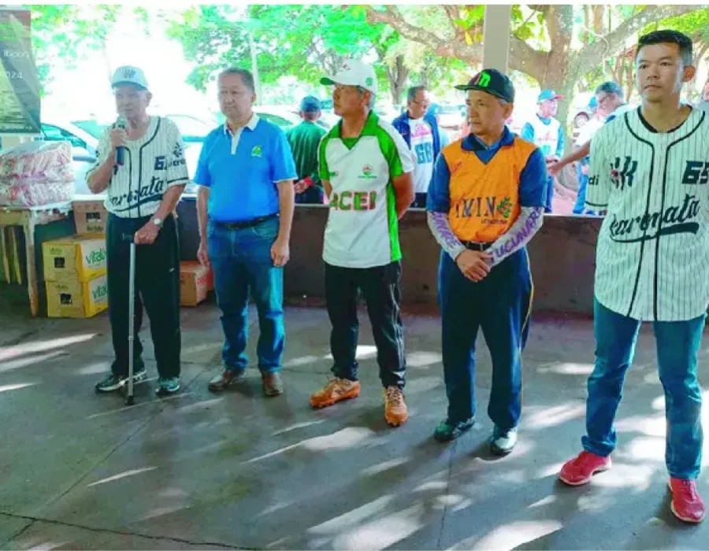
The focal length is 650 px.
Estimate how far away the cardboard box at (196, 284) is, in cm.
541.4
